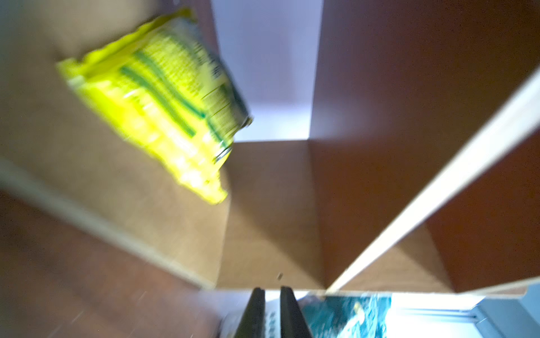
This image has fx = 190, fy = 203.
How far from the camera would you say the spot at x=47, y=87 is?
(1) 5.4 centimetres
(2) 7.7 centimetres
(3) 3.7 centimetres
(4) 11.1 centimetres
2
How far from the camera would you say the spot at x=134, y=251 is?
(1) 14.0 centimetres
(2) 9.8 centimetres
1
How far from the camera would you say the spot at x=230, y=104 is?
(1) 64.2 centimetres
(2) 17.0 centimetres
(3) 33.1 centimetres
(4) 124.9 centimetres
2
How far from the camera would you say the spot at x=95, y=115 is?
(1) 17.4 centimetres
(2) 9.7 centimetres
2
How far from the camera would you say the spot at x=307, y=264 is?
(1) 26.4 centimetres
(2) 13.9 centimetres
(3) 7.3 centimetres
1
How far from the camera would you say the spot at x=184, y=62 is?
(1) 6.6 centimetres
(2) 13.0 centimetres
2
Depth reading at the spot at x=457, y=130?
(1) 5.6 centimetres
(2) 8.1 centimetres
1
